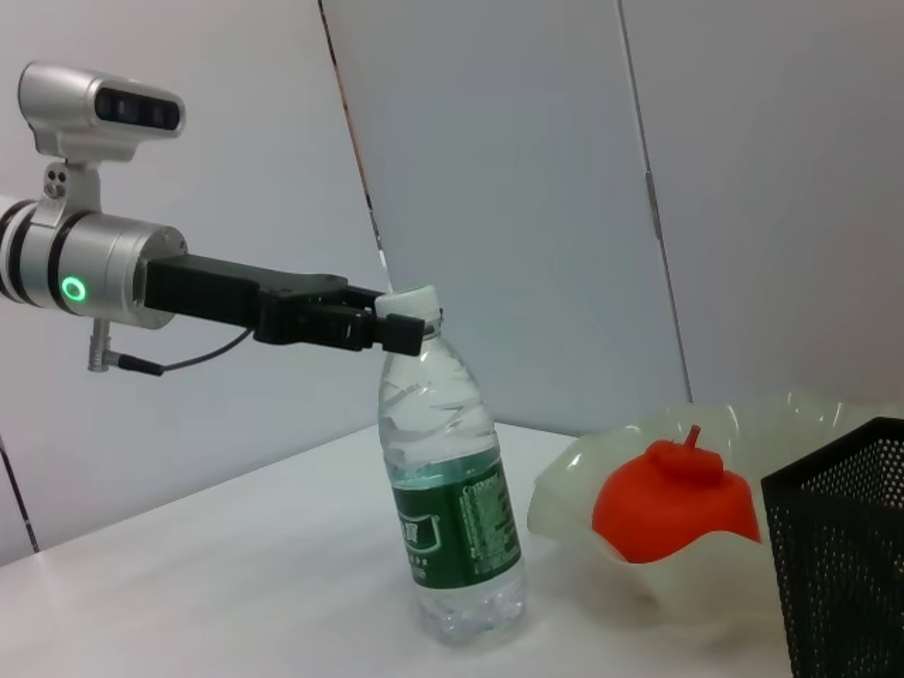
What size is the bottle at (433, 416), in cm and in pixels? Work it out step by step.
Actual span ≈ 17.8 cm
Opposite edges: (406, 293), (482, 635)
Apparent span = √((482 - 406)² + (635 - 293)²) = 350 px
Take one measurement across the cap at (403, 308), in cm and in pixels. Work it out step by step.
Actual span ≈ 3.1 cm
Opposite edges: (378, 314), (438, 301)
Apparent span = √((438 - 378)² + (314 - 301)²) = 61 px
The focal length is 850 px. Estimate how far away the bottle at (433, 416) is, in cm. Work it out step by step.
Depth = focal length × actual span / apparent span = 850 × 17.8 / 350 = 43.2 cm
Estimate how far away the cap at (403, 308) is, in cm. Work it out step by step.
Depth = focal length × actual span / apparent span = 850 × 3.1 / 61 = 43.2 cm
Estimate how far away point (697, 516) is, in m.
0.44
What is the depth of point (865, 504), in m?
0.26
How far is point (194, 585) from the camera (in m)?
0.61
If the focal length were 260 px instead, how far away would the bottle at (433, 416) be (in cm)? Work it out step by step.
Depth = focal length × actual span / apparent span = 260 × 17.8 / 350 = 13.2 cm
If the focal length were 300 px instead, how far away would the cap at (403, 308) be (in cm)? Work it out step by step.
Depth = focal length × actual span / apparent span = 300 × 3.1 / 61 = 15.2 cm
